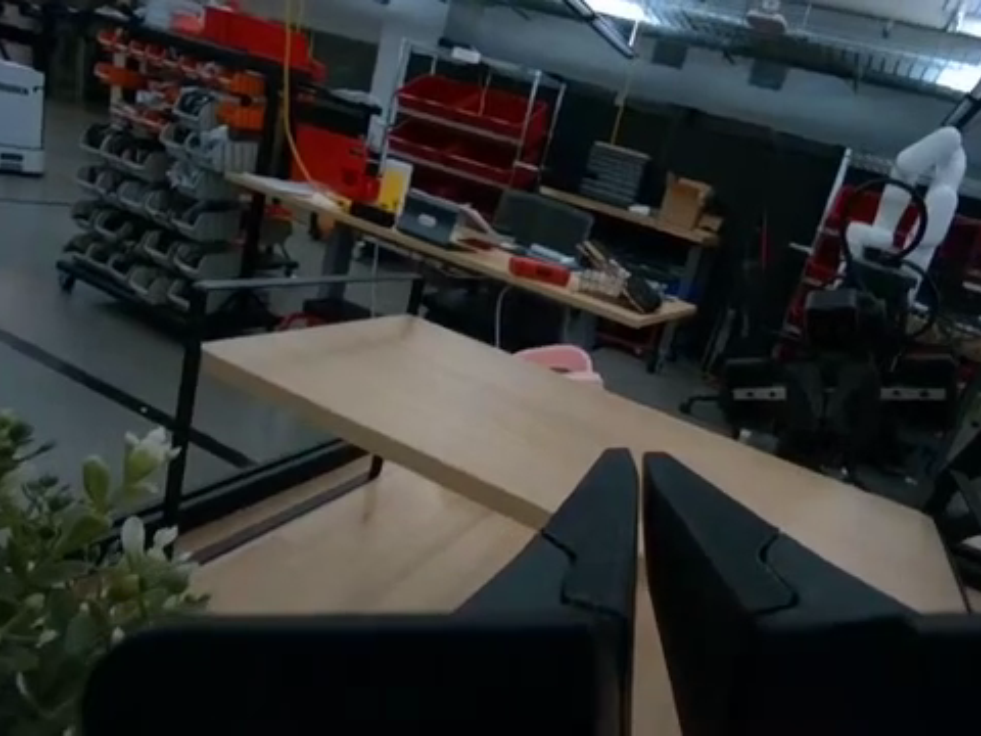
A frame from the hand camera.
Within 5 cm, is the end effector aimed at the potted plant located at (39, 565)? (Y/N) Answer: N
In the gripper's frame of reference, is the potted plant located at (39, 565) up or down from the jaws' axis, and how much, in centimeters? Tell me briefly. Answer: Go 2.4 cm down.
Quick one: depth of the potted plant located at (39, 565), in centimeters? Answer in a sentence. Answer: The camera is separated from the potted plant located at (39, 565) by 12.9 cm.
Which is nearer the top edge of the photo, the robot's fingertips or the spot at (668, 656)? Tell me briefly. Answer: The robot's fingertips are closer to the top edge than the spot at (668, 656).
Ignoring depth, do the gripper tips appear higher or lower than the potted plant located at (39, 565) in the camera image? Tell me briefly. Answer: The gripper tips are higher in the camera image.
